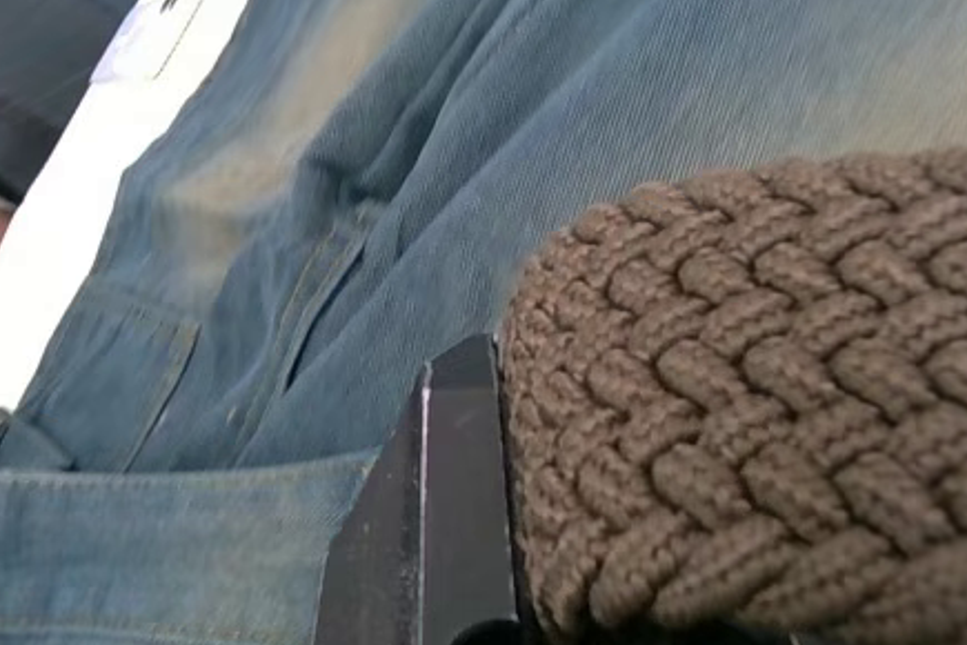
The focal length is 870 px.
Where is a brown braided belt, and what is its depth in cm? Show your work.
Position in the image: (872, 403)
Edge pixels: (851, 156), (851, 643)
Size in pixels = 643 - 156 = 487 px
Physical size ≈ 3.4 cm
Distance from the camera = focal length × physical size / size in pixels = 870 × 3.4 / 487 = 6.1 cm
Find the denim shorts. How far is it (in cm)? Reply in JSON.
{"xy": [594, 5], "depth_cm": 22.1}
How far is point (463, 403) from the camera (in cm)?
7.4
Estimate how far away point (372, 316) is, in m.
0.202
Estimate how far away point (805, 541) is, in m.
0.055
